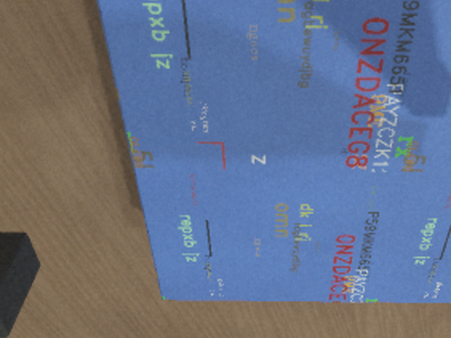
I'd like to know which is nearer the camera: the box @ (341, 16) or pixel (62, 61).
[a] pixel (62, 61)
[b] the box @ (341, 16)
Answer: b
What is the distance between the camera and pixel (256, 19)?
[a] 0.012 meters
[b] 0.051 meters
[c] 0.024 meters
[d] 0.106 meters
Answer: d
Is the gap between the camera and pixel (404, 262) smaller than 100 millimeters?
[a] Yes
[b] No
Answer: b
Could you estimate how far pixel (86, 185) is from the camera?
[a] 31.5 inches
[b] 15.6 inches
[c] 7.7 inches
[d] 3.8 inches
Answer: c
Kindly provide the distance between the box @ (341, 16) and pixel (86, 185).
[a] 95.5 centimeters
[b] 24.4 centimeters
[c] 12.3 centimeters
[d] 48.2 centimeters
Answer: c
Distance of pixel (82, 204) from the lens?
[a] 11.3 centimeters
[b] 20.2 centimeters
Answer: b
